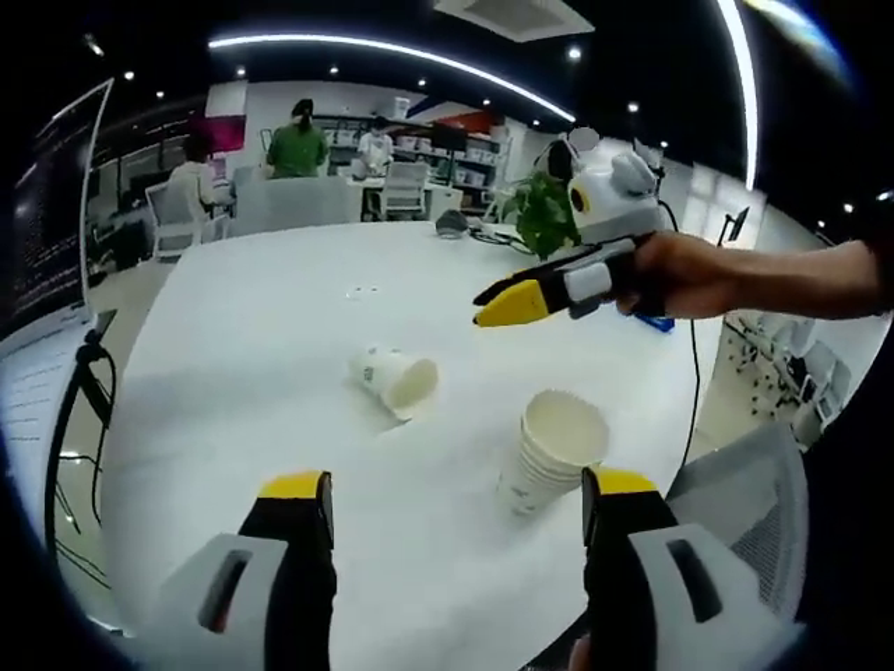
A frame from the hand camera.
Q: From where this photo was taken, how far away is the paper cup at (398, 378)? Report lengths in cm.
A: 29.5 centimeters
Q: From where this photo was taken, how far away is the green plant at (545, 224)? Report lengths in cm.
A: 76.4 centimeters
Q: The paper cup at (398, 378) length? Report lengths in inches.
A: 3.6 inches
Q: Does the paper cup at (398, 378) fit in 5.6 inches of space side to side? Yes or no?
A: Yes
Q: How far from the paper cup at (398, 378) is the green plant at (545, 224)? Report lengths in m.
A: 0.667 meters
